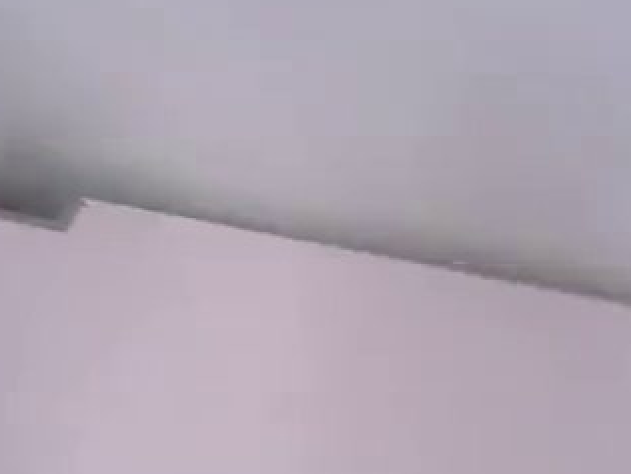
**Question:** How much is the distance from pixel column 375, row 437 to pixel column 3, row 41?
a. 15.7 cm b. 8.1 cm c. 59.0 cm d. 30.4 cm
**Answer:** d

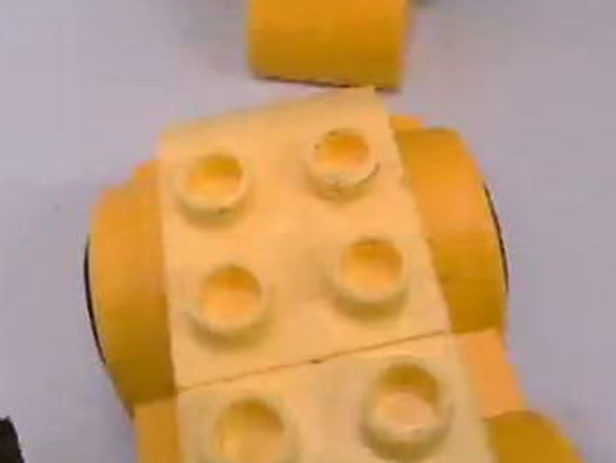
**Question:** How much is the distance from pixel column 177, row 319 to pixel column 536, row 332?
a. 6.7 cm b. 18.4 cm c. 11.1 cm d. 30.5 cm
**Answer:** a

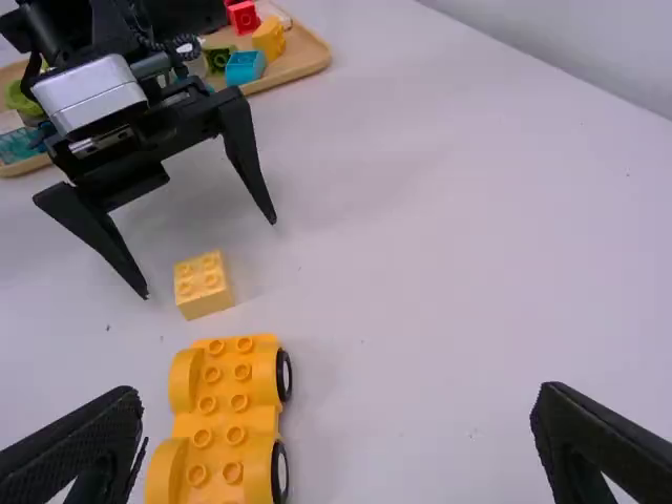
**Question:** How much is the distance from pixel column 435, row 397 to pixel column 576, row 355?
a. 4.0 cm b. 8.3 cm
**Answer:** b

